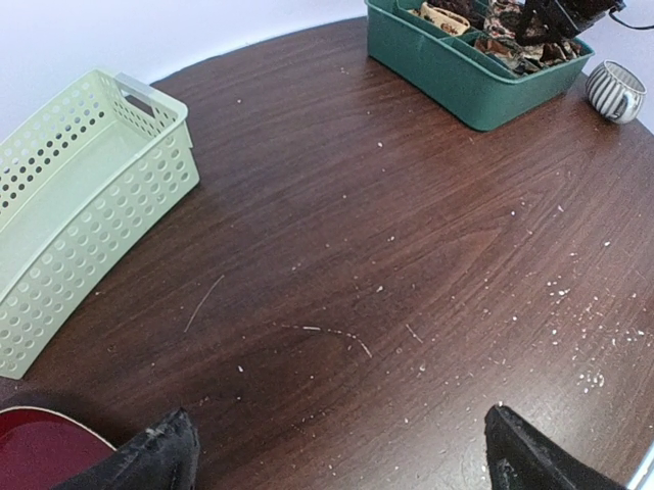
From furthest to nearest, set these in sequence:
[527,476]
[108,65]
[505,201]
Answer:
[108,65] → [505,201] → [527,476]

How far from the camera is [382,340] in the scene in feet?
0.807

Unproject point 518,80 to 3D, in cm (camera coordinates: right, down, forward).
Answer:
(18.5, -17.7, 28.5)

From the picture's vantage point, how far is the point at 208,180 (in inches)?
12.32

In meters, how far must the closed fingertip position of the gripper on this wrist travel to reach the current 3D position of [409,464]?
0.152

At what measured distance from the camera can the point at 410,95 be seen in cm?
38.6

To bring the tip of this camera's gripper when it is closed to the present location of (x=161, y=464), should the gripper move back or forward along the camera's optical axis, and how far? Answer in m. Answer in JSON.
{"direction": "back", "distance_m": 0.020}

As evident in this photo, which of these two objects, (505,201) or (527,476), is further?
(505,201)

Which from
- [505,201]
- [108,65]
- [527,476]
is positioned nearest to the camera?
[527,476]

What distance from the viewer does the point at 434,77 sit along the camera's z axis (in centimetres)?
35.0

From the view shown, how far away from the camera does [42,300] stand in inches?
7.91

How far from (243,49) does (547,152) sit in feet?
1.455

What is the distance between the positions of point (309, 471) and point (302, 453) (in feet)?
0.043

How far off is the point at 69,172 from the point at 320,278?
12.88 inches

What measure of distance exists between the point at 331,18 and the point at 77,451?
0.666 meters

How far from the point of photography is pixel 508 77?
12.68 inches

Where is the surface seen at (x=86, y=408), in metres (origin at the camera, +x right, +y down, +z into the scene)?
(-0.200, 0.124, 0.206)

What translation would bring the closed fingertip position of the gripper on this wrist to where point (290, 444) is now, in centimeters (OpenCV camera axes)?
(-3.2, 7.7, 11.5)

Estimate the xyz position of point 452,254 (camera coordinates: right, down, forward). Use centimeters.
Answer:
(9.8, 0.0, 28.2)

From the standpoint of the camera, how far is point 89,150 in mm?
329

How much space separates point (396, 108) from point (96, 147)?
0.364 m

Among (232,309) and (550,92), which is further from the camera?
(550,92)

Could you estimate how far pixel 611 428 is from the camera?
20.6 centimetres

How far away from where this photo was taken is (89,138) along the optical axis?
33.4cm

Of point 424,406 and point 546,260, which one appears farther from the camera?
point 546,260

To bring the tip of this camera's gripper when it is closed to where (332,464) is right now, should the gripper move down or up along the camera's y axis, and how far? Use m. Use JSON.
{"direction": "down", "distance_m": 0.090}

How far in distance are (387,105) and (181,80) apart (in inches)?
11.16
